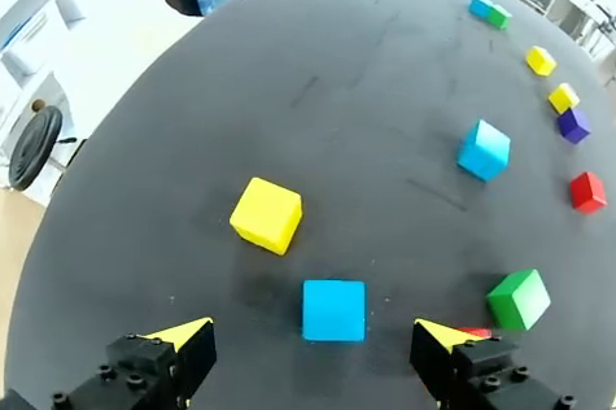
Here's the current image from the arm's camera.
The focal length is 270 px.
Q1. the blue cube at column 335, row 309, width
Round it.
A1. 0.03 meters.

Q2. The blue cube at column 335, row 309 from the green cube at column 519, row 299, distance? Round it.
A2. 0.12 meters.

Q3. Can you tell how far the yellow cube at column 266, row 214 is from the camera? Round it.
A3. 0.14 meters.

